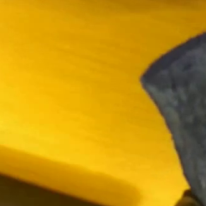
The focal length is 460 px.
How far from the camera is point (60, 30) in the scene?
22.9 cm

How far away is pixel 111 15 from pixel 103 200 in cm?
10.9

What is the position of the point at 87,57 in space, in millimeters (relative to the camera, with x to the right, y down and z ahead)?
(-7, -22, 232)

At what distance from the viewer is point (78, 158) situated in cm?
26.1

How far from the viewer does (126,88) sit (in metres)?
0.23

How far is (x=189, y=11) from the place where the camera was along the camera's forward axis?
211mm

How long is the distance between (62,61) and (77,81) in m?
0.01

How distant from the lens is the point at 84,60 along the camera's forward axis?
23.3 cm

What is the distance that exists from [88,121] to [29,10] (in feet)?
0.20

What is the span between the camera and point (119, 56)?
0.749 feet

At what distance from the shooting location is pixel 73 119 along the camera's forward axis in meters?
0.25

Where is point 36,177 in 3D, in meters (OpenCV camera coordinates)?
(-0.037, 0.043, 0.272)

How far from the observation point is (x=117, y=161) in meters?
0.26

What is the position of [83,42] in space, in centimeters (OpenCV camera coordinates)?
(-0.8, -2.8, 23.0)

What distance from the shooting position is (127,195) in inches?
10.42
